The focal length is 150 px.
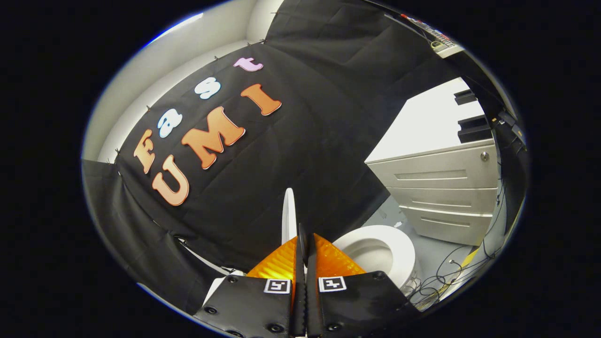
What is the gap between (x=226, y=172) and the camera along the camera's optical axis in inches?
34.76

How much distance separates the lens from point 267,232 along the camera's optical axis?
982mm

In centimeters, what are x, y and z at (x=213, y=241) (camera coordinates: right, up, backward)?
(-68.0, -56.6, -89.9)

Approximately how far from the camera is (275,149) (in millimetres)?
968

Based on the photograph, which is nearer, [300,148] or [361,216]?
[300,148]

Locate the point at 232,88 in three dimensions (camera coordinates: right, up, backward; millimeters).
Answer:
(-544, 745, -875)

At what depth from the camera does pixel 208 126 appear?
839mm

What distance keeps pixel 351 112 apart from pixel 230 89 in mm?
936

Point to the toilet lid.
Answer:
(289, 216)

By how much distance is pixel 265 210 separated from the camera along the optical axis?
0.96 m

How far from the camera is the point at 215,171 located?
0.86 meters

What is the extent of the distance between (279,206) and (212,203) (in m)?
0.46

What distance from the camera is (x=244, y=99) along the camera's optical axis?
90.3 centimetres

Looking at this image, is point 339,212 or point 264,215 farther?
point 339,212

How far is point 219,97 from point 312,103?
27.52 inches

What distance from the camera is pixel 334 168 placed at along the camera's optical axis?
3.548ft

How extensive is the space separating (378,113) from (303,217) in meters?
1.10
